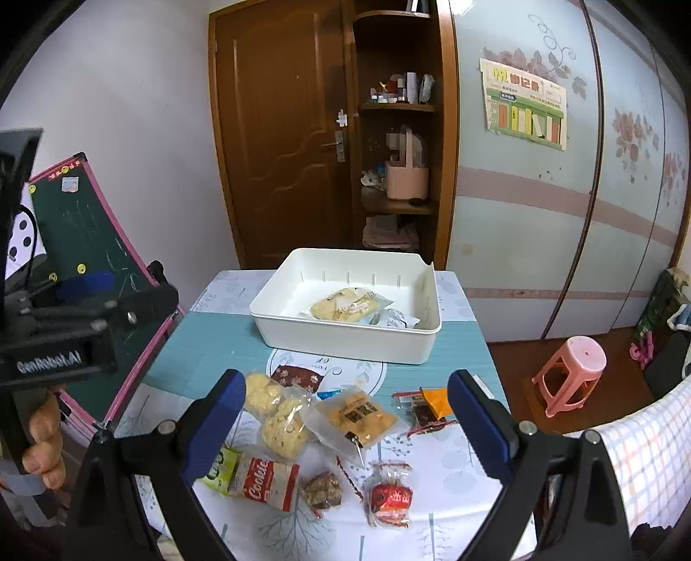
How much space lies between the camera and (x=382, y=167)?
135.2 centimetres

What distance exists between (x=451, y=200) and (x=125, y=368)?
3.987ft

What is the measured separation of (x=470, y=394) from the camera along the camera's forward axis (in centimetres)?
8.8

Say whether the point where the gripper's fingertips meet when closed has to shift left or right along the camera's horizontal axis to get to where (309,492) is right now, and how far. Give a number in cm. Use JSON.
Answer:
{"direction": "left", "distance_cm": 4.3}

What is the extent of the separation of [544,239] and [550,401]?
0.75 meters

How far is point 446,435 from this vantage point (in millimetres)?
314

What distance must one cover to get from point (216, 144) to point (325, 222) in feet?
3.01

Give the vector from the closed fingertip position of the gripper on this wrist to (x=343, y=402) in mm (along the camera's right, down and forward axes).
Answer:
(-5, 95, 182)

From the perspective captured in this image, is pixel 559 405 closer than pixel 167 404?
No

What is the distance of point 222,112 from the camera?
1232mm

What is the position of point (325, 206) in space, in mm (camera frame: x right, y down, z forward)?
(-131, -572, 1595)

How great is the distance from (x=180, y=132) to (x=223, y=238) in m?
0.79

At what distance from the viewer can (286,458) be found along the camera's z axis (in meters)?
0.28

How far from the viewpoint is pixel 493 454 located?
2.53 inches

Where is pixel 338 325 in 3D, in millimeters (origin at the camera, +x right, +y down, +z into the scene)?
(-12, 42, 391)

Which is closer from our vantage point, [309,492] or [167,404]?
[309,492]

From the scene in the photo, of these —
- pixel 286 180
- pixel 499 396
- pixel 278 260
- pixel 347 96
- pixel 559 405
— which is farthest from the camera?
pixel 278 260

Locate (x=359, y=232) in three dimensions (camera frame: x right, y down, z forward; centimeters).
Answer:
(8.8, -41.1, 165.1)

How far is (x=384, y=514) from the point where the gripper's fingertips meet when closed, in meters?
0.22

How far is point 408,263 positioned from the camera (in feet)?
1.86

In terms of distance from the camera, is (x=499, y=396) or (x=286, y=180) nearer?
(x=499, y=396)

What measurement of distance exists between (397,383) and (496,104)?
0.97 m

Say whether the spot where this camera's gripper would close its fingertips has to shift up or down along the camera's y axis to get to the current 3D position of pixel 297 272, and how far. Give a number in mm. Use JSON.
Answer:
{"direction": "up", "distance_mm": 94}

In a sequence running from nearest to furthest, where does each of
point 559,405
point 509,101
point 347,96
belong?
point 509,101 → point 559,405 → point 347,96

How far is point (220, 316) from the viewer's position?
0.55 m

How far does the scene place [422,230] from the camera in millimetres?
1199

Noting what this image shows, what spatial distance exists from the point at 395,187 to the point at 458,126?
393mm
